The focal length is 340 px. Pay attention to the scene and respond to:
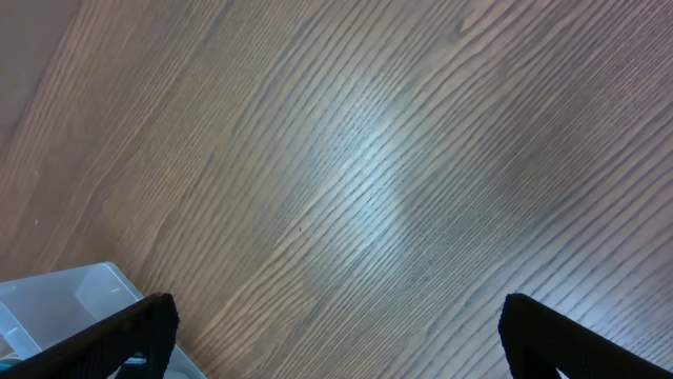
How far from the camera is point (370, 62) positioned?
0.32m

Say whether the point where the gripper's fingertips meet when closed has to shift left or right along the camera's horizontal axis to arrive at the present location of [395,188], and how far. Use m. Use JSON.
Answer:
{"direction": "right", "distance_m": 0.059}

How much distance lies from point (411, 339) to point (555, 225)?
0.17 meters

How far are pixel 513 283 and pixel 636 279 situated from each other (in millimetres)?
90

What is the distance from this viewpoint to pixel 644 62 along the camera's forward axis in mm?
260

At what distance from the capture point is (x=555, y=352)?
7.2 cm

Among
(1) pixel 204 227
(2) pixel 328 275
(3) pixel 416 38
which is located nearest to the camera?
(3) pixel 416 38

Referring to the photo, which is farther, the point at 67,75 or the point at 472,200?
the point at 67,75

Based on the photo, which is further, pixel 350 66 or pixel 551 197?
pixel 350 66

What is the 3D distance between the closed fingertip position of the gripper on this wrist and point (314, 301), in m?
0.28

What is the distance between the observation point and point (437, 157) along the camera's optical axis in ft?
1.02

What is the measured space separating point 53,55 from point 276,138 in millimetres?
340

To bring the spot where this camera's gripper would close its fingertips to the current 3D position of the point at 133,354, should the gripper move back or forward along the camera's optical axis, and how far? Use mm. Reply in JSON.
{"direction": "back", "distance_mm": 18}

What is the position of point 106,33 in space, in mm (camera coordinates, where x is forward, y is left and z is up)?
(412, 277, 189)

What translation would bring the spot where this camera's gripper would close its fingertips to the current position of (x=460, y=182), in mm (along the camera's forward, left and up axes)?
(212, -114, 40)

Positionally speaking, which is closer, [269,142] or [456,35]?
[456,35]

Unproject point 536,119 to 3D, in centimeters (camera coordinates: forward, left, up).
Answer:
(28.5, -17.1, 5.8)

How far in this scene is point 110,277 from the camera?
1.336ft

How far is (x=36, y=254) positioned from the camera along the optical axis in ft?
1.58

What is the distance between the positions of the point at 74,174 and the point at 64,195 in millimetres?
35

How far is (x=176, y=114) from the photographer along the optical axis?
1.284ft

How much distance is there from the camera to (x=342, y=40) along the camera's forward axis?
0.33m

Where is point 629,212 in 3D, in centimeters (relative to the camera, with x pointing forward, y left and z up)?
(27.1, -23.7, -1.9)

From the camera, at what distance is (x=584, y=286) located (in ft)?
0.93

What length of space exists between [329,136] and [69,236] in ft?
1.29

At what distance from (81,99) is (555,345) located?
1.763ft

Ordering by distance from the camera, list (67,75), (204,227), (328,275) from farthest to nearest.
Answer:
(67,75) > (204,227) > (328,275)
